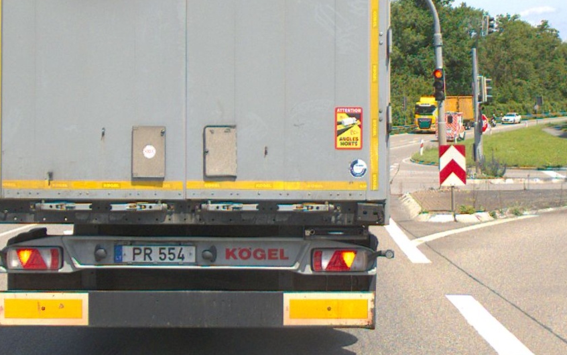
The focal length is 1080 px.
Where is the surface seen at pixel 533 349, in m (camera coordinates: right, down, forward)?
(1.83, 1.19, 7.97)

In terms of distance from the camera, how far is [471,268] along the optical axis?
13089 mm

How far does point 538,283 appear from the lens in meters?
11.6

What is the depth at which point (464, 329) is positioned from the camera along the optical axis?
876cm

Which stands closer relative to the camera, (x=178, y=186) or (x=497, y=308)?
(x=178, y=186)

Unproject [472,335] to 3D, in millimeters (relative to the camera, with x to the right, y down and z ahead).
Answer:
(1472, 1172, 8480)

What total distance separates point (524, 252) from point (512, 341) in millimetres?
6607

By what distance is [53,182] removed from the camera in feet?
22.2

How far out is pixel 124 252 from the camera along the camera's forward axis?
684 cm

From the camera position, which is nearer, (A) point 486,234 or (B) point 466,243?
(B) point 466,243

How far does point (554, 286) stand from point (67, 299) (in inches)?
246

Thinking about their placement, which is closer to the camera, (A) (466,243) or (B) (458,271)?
(B) (458,271)

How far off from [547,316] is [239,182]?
4.04m

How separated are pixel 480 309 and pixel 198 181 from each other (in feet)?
13.5

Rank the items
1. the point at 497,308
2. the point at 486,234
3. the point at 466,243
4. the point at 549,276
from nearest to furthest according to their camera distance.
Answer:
the point at 497,308, the point at 549,276, the point at 466,243, the point at 486,234

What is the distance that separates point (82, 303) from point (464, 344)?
117 inches

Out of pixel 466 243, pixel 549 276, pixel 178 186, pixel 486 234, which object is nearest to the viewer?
pixel 178 186

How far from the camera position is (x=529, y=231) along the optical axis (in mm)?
17871

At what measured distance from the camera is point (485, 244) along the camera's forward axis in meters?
16.1

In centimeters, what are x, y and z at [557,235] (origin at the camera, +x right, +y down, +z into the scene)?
(436, 87, 1727)

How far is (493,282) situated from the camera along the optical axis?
11.8 meters

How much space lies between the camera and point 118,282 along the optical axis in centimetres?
762

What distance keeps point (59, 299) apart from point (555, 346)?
3.70 m
